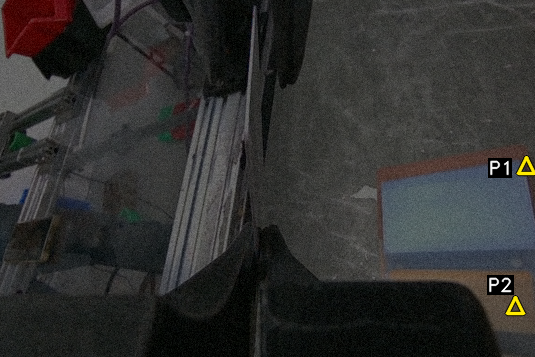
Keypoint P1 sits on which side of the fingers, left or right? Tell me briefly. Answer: Right, that's it.
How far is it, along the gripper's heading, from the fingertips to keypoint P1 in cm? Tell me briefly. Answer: About 8.6 centimetres along the axis.
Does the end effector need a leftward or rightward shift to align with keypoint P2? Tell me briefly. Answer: Right, that's it.
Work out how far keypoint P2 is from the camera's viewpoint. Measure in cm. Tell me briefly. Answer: Roughly 21.5 centimetres from the viewpoint.
